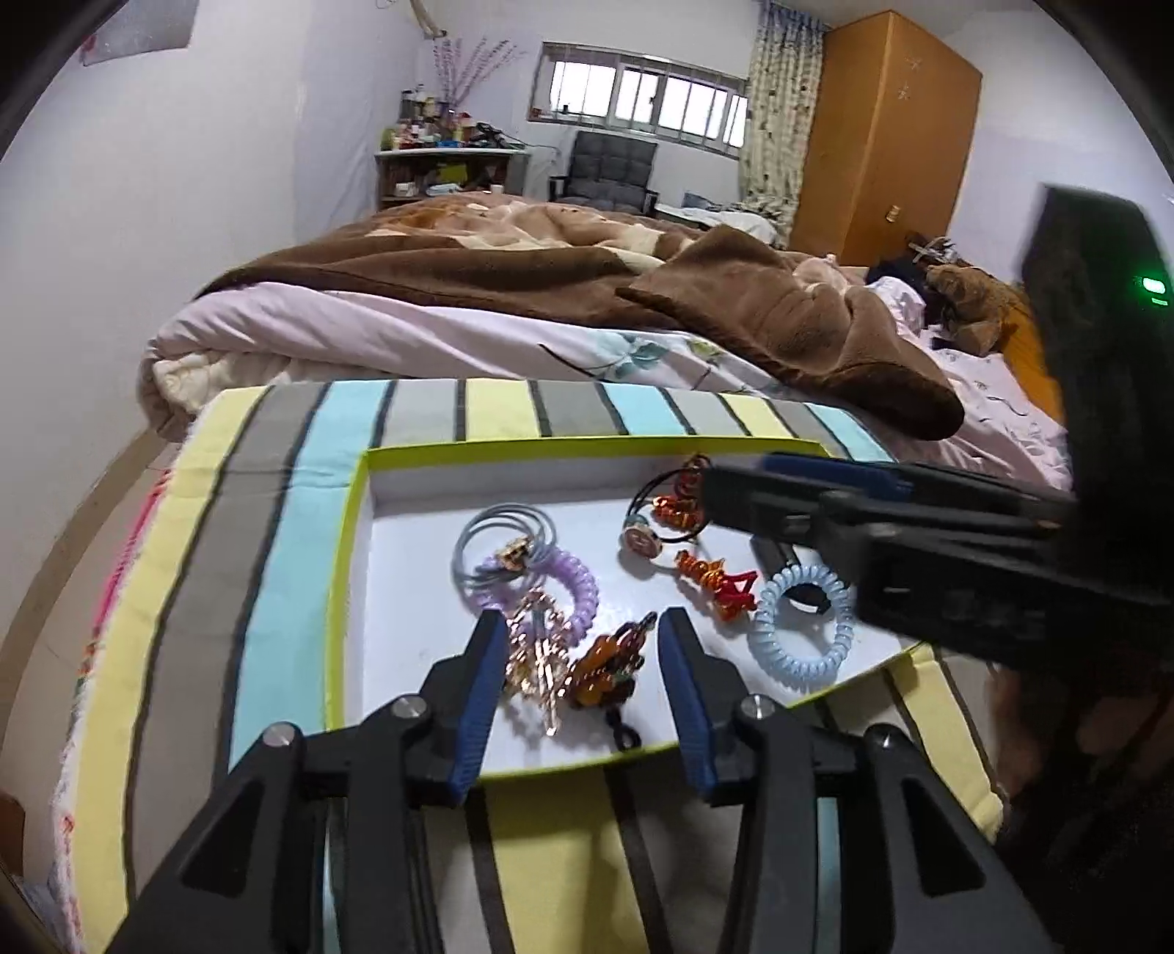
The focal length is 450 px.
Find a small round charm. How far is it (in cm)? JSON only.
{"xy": [637, 534], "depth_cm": 21.8}
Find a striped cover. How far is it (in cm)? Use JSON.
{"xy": [210, 650], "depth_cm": 14.1}
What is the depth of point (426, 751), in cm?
7.0
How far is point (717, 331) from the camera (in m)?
0.53
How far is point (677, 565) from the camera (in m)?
0.22
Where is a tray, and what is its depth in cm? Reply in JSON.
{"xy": [397, 607], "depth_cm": 17.9}
